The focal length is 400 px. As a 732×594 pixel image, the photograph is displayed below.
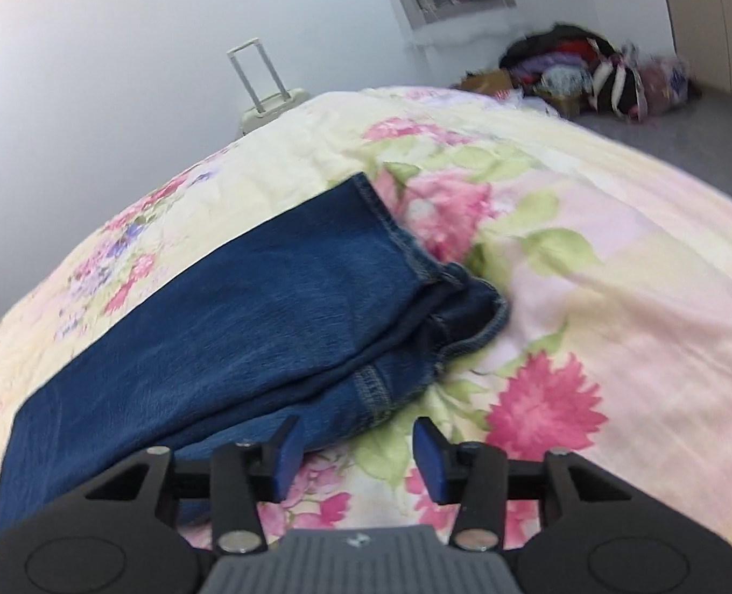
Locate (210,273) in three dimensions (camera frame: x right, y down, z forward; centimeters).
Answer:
(-13.5, -2.2, 33.1)

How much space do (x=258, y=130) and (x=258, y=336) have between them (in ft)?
2.46

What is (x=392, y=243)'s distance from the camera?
26.4 cm

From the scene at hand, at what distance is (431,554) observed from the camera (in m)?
0.05

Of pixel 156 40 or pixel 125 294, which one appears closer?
pixel 125 294

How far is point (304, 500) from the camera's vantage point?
0.606 feet

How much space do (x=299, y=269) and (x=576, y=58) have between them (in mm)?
2320

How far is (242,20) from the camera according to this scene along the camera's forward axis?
1.57 m

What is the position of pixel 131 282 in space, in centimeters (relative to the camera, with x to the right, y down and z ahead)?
(-31.6, -2.5, 47.8)

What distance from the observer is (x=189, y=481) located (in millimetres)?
74

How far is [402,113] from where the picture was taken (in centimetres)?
53.6

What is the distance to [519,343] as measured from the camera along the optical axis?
203mm

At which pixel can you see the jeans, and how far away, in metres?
[235, 334], 0.273 metres

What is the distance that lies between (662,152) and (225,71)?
6.774ft

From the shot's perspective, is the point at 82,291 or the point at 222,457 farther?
the point at 82,291

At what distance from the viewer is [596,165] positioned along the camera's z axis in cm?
32.8

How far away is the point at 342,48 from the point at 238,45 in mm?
568

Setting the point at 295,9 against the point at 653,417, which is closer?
the point at 653,417
